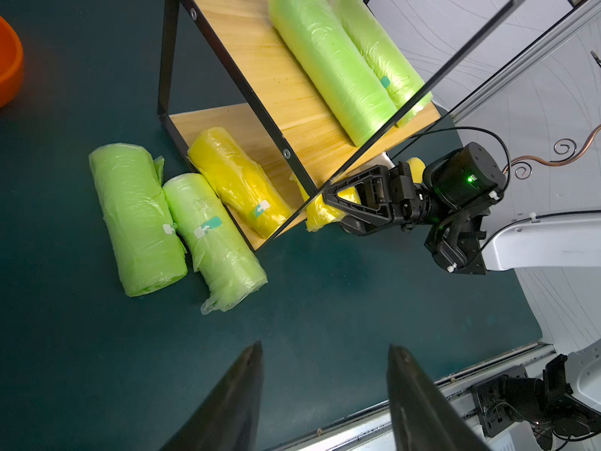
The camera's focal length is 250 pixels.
If the hand keeps moving straight where it points, how far until the fingertips are level with the held yellow roll at x=322, y=214?
18.3 cm.
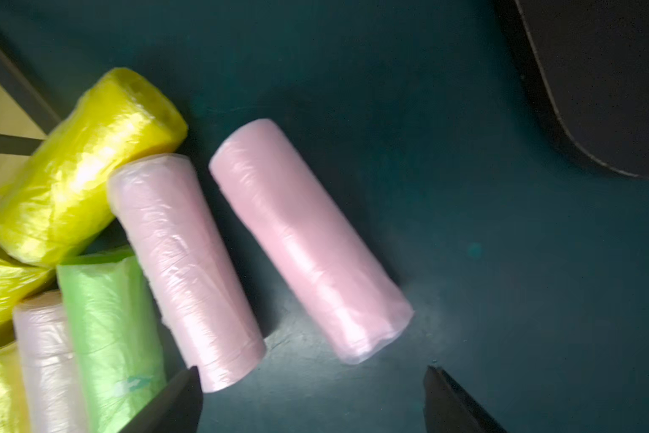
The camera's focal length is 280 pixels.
If the hand keeps moving straight where it points, how far until the fingertips are level with the outer pink roll at x=309, y=237?
7.3 cm.
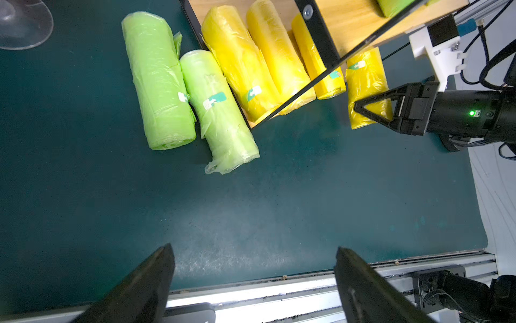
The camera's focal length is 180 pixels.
If the hand keeps moving straight where it points, how far until the fingertips are level with the black post at x=320, y=41?
7.5 cm.
